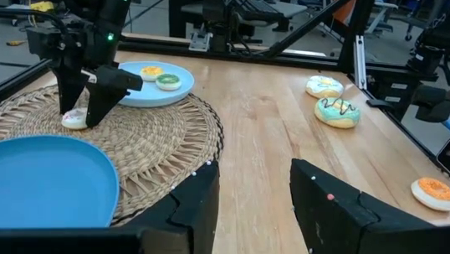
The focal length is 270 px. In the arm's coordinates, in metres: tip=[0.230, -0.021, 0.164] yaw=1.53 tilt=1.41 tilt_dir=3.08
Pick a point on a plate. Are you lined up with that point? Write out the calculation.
Plate: pixel (38, 182)
Going straight down, the gripper lands: below the image
Error right in the image ≈ -0.199 m
Error up in the image ≈ 0.132 m
Image right, in the arm's axes = (cos(yaw), sin(yaw)) = (cos(1.53), sin(1.53)) = (0.041, 0.999)
Image up, in the arm's axes = (-sin(yaw), cos(yaw)) = (-0.999, 0.041)
Move = error right × image right + error up × image up = -0.199 × (0.041, 0.999) + 0.132 × (-0.999, 0.041) = (-0.140, -0.193) m
Target = tip + move = (0.230, -0.021) + (-0.140, -0.193) = (0.090, -0.214) m
Length of the move = √((-0.140)² + (-0.193)²) = 0.238 m
Lined up (within 0.02 m)? 0.238 ≥ 0.02, so no
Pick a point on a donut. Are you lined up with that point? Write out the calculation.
Donut: pixel (434, 193)
Going straight down, the gripper lands: below the image
Error right in the image ≈ 0.269 m
Error up in the image ≈ 0.165 m
Image right, in the arm's axes = (cos(yaw), sin(yaw)) = (cos(1.53), sin(1.53)) = (0.041, 0.999)
Image up, in the arm's axes = (-sin(yaw), cos(yaw)) = (-0.999, 0.041)
Move = error right × image right + error up × image up = 0.269 × (0.041, 0.999) + 0.165 × (-0.999, 0.041) = (-0.154, 0.275) m
Target = tip + move = (0.230, -0.021) + (-0.154, 0.275) = (0.076, 0.254) m
Length of the move = √((-0.154)² + 0.275²) = 0.315 m
Lined up (within 0.02 m)? 0.315 ≥ 0.02, so no
